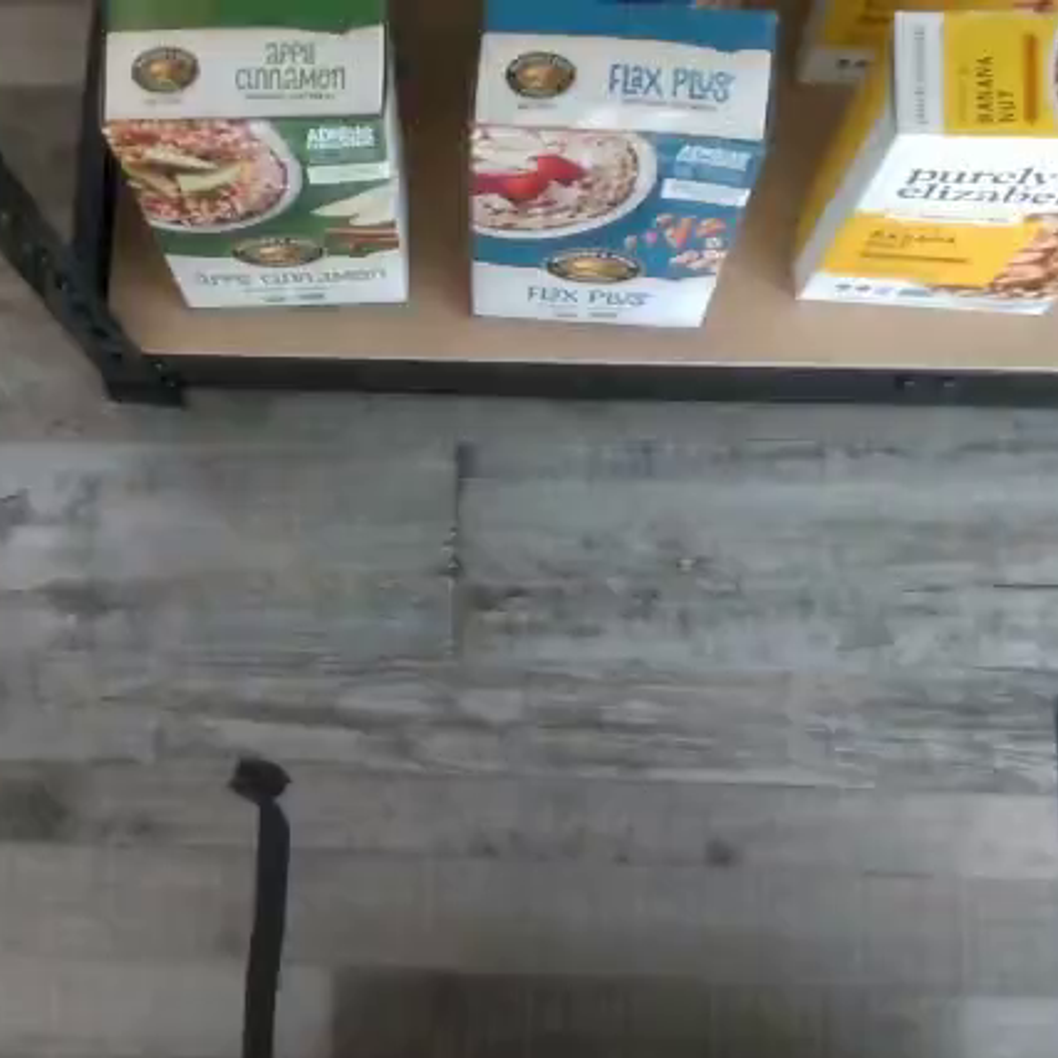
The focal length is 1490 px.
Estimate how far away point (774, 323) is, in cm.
82.3
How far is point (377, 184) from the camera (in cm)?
69.5
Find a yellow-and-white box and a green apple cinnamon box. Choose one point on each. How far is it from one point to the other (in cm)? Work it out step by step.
Yellow-and-white box: at (974, 179), depth: about 66.1 cm
Green apple cinnamon box: at (249, 110), depth: about 64.8 cm
Offset across the image: about 31.9 cm
Depth offset = 66.1 - 64.8 = 1.3 cm
Total distance = sqrt(offset across the image^2 + depth offset^2) = sqrt(31.9^2 + 1.3^2) = 31.9 cm
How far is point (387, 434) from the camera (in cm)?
91.1
